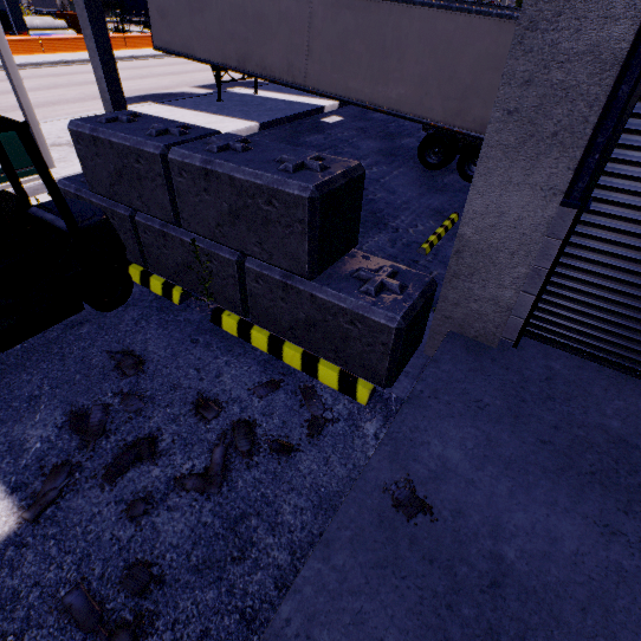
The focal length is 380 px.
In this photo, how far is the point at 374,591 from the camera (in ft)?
7.58

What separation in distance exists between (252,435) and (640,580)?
286cm

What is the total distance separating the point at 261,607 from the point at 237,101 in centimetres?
1663

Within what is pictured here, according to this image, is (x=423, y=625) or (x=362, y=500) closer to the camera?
(x=423, y=625)

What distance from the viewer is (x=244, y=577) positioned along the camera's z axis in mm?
2665

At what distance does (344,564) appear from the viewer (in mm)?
2409

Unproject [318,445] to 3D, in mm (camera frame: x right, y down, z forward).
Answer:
(-19, 1119, 3461)

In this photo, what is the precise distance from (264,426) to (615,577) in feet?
8.82

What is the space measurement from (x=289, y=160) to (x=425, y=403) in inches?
104

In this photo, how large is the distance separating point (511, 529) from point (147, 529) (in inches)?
102

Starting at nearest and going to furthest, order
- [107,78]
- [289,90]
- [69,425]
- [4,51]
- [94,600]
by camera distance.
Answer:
[94,600]
[69,425]
[107,78]
[4,51]
[289,90]

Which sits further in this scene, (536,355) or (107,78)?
(107,78)

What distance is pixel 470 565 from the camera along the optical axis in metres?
2.44

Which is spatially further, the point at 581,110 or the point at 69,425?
the point at 69,425

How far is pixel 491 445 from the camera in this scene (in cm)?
309

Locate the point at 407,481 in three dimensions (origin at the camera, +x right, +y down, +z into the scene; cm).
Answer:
(64, 118, 283)

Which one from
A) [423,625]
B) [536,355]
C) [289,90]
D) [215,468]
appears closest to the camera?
[423,625]

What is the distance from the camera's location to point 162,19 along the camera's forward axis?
14.0 m

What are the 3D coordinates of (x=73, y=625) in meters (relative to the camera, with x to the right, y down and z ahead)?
(-1.56, 1.91, 2.43)

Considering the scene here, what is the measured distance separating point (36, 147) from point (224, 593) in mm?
4134

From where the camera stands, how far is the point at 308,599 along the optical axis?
2272mm

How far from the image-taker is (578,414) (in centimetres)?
336

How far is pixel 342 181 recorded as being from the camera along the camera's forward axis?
11.6 ft
